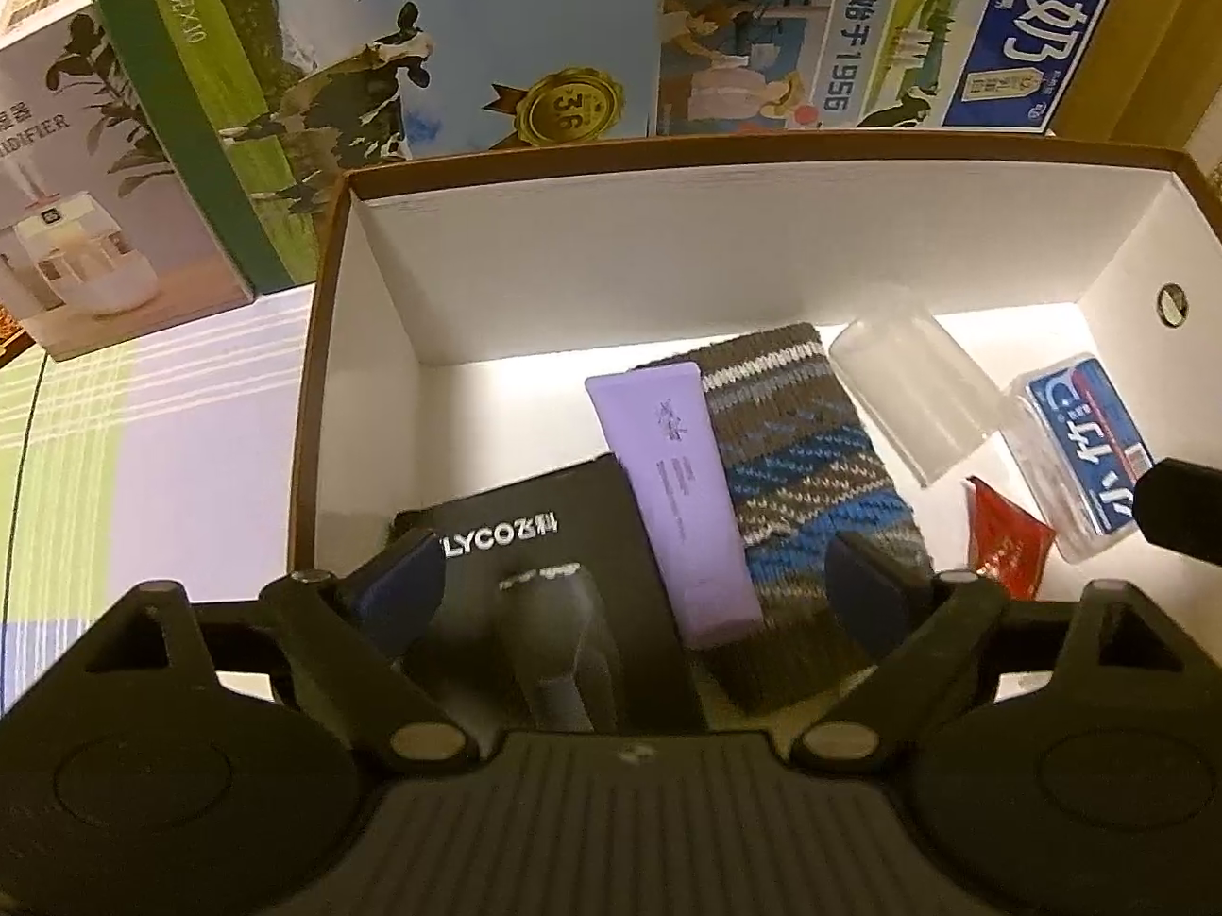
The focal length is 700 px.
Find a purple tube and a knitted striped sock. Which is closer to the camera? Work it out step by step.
Purple tube: pixel (673, 486), depth ≈ 23.7 cm
Knitted striped sock: pixel (796, 450), depth ≈ 26.3 cm
Compare the depths: 23.7 < 26.3
Closer to the camera: purple tube
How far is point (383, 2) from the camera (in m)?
0.21
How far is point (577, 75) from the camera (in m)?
0.27
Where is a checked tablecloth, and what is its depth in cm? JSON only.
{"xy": [88, 479], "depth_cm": 26.1}
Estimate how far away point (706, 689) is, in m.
0.22
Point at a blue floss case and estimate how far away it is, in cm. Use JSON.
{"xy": [1088, 450], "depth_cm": 25.1}
